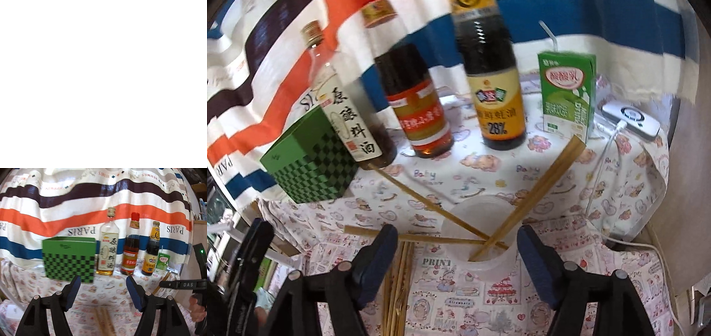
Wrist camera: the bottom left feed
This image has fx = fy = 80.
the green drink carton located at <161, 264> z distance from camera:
339 mm.
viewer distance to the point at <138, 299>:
68 mm.
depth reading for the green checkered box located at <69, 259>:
226 mm.
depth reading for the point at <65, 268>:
232 mm.
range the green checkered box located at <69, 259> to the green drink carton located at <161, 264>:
411 mm.
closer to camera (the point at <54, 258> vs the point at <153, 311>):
The point at <153, 311>.
